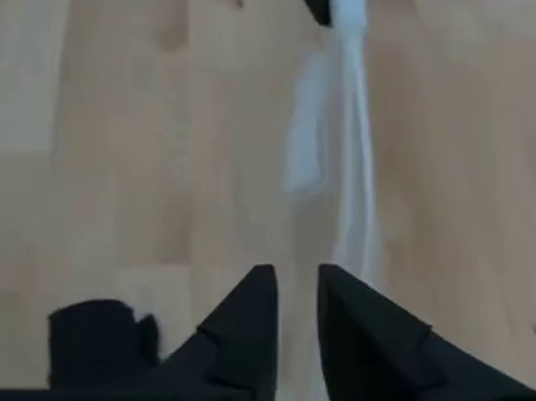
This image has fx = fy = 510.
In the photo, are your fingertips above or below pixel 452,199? below
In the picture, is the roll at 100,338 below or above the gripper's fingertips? below
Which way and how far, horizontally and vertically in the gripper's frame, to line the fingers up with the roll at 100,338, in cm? 7.7 left and 8.2 down
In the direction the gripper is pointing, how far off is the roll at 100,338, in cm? 9.4
